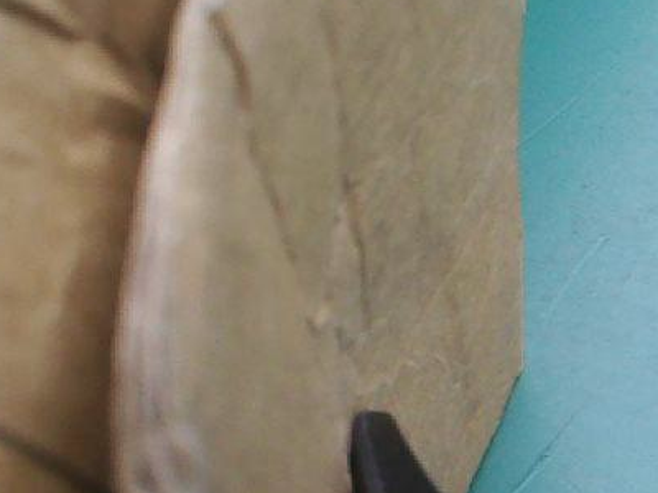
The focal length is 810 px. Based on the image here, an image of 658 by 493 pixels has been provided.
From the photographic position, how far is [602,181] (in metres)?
0.237

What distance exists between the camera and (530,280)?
0.229 metres

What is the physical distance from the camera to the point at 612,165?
23.9cm

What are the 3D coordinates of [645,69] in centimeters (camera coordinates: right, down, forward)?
(9.6, -5.4, 25.0)

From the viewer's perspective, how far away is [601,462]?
0.203 meters

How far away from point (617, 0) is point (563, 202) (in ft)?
0.246

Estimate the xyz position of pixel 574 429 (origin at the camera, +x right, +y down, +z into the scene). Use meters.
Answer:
(0.063, 0.047, 0.208)

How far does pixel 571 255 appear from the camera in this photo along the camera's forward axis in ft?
0.752

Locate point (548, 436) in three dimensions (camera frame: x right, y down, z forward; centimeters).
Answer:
(5.6, 4.9, 20.9)

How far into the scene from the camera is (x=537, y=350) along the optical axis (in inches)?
8.64

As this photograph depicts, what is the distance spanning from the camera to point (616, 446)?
20.4 cm

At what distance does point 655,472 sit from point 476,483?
43 millimetres

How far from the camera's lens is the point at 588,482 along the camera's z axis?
201 mm

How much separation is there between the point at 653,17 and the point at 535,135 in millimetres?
54

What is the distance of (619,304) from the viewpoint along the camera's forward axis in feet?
0.720
